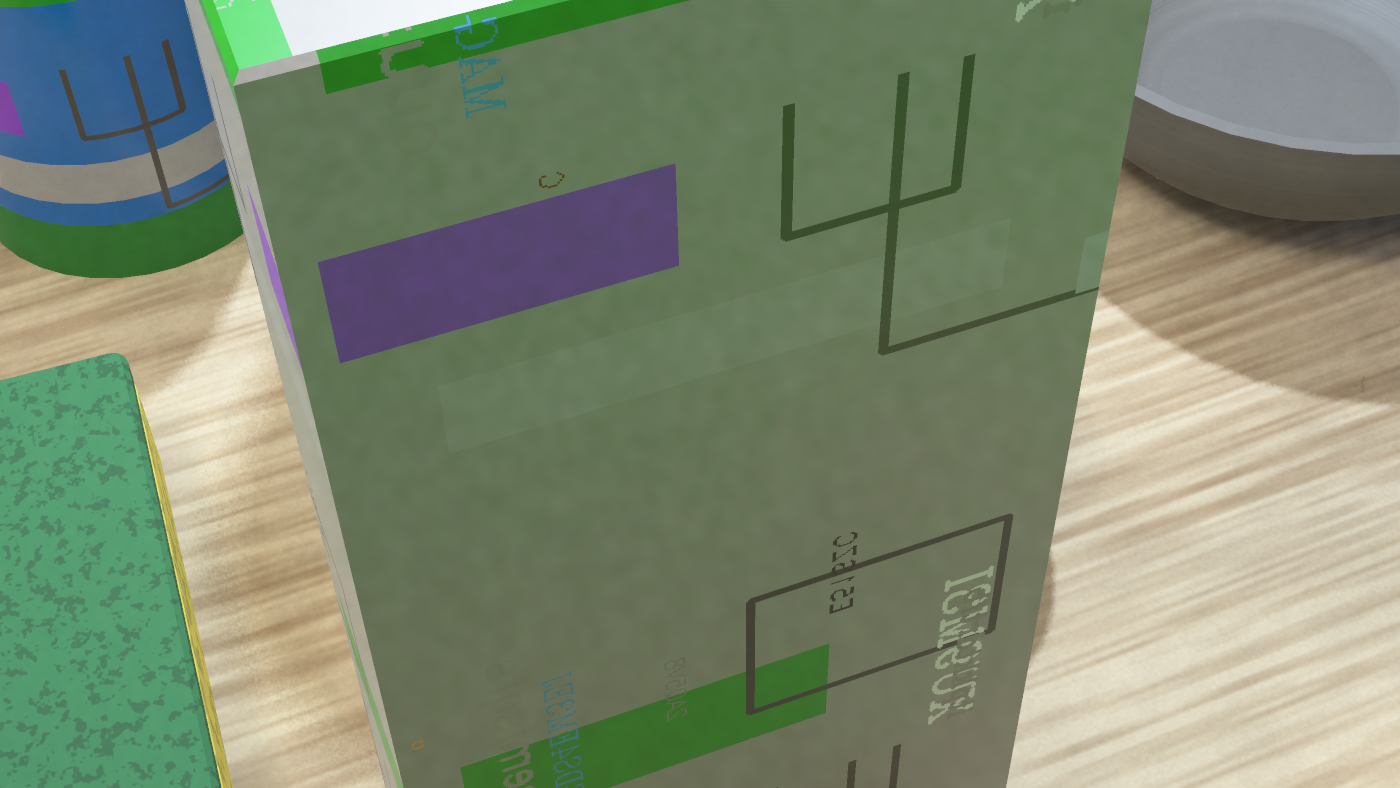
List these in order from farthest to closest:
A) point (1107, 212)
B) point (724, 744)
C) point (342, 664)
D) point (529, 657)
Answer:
point (342, 664) → point (724, 744) → point (529, 657) → point (1107, 212)

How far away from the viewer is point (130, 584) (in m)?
0.340

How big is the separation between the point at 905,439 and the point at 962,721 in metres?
0.069

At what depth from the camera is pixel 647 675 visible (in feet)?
0.834

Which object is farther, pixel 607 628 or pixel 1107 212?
pixel 607 628

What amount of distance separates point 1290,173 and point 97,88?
0.724 ft

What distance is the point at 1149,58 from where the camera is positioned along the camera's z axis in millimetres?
459

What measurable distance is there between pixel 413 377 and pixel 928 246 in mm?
54

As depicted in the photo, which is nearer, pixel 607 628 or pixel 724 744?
pixel 607 628

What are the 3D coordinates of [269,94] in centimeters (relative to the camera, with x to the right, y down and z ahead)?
(-3.5, -2.4, 17.0)

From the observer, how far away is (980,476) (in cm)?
25.0

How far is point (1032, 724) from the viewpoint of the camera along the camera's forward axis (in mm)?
355

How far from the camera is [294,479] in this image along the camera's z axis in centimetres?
39.2

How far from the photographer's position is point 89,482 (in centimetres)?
35.3

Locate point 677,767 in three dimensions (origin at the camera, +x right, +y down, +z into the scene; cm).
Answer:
(-0.3, 4.8, 27.3)

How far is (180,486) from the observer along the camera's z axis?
1.285 feet

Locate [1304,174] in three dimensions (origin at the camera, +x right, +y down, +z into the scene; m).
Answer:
(0.111, -0.040, 0.385)

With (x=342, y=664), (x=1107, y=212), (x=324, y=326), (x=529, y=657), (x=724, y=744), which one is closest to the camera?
(x=324, y=326)

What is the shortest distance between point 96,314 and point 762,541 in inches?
8.73

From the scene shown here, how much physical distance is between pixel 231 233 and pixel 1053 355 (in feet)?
0.785

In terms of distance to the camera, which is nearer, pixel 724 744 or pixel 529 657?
pixel 529 657

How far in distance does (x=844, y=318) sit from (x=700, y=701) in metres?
0.066

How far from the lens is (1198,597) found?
37.2 cm
